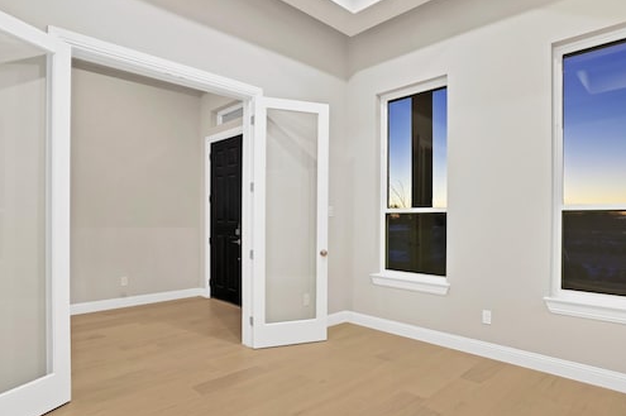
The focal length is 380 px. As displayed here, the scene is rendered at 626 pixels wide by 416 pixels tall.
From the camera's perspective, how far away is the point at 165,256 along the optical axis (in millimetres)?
5857

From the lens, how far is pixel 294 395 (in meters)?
2.59

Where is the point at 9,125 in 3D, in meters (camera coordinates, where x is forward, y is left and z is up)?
(2.32, 1.81, 0.49)

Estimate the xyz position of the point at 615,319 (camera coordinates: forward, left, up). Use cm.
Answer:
(264, -215, -79)

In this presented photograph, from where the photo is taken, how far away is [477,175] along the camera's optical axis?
11.2 feet

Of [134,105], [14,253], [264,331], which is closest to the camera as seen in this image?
[14,253]

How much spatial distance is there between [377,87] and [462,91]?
3.37ft

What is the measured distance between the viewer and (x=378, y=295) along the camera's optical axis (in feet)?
13.8

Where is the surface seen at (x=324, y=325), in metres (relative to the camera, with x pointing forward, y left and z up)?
(3.84, -0.12, -1.21)

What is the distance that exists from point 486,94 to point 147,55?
9.27ft

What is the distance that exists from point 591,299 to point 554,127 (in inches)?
53.9

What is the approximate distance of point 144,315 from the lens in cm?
485

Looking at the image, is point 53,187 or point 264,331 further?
point 264,331

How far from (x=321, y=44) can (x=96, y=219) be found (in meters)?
3.75

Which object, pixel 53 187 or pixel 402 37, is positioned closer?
pixel 53 187

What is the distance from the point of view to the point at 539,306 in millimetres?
3009

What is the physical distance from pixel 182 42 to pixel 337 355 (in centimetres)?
298

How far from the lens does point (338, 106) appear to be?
4515mm

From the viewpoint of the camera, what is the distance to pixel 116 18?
284cm

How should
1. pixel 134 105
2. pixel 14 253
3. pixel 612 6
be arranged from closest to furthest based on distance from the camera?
pixel 14 253 → pixel 612 6 → pixel 134 105

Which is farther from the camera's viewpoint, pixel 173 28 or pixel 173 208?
pixel 173 208

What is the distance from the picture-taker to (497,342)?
323 centimetres

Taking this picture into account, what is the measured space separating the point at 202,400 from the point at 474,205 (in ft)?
8.95
